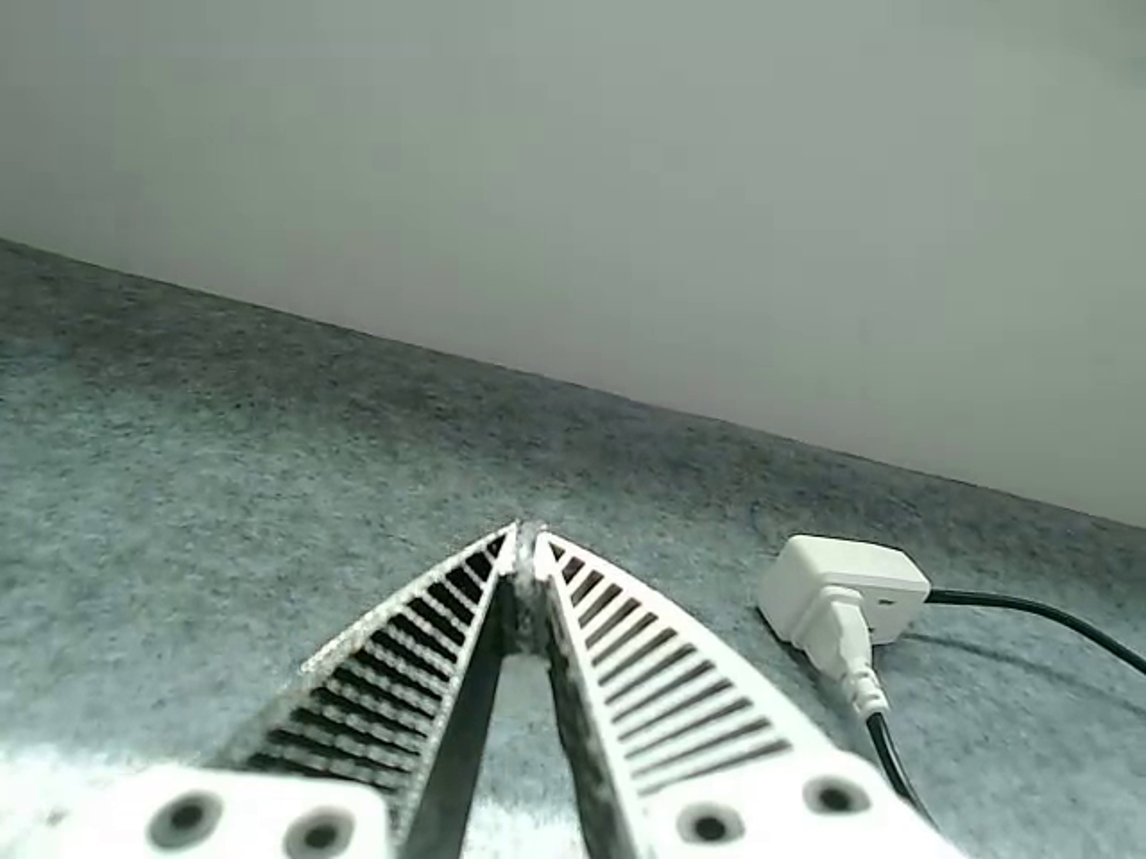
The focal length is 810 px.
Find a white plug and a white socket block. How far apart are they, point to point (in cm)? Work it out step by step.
White plug: at (837, 598), depth ≈ 23.2 cm
White socket block: at (881, 573), depth ≈ 24.5 cm
Gap in the image plane ≈ 1.8 cm
Depth gap = 24.5 - 23.2 = 1.3 cm
Total distance = √(gap in the image plane² + depth gap²) = √(1.8² + 1.3²) = 2.2 cm
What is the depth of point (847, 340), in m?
0.383
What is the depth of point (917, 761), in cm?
21.9
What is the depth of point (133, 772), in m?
0.147
